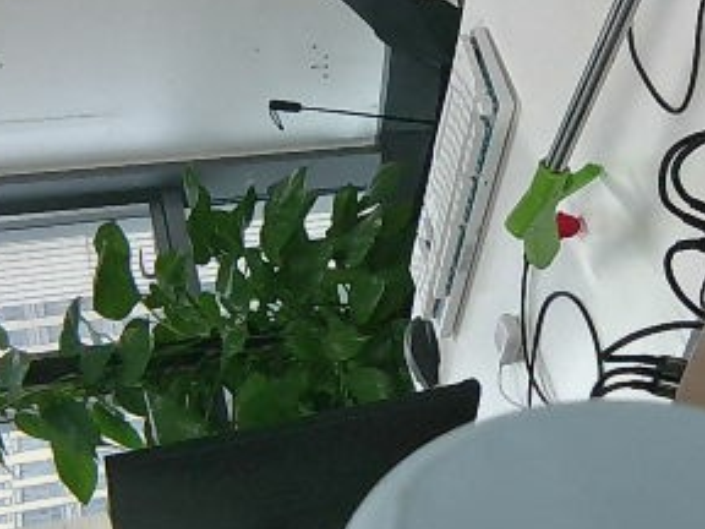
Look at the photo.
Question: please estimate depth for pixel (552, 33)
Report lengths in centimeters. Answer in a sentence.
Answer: The camera is separated from pixel (552, 33) by 108.2cm.

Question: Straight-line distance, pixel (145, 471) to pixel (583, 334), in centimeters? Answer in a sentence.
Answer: The distance separating pixel (145, 471) and pixel (583, 334) is roughly 42.7cm.

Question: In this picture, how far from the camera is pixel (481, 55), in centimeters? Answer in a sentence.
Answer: Pixel (481, 55) has a depth from the camera of 124.9cm.

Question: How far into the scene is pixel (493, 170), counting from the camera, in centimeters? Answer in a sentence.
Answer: The distance between the lens and pixel (493, 170) is 127.4cm.

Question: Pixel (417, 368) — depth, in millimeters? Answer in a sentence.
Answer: The distance between the lens and pixel (417, 368) is 1640mm.

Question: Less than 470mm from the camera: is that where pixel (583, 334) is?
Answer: no

